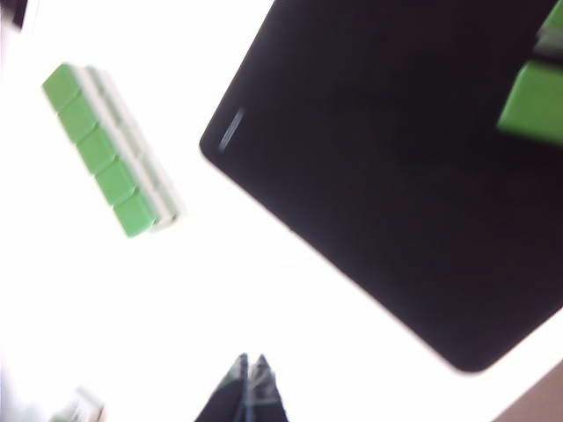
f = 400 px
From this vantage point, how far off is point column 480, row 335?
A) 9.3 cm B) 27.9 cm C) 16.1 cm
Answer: B
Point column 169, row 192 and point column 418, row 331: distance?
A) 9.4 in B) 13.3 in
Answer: A
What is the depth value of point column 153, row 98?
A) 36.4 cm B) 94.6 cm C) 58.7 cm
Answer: A
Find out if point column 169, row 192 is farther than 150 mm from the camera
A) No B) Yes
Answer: B
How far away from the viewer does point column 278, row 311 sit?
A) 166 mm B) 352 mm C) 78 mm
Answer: B
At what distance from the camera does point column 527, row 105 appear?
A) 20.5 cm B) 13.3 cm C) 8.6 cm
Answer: A
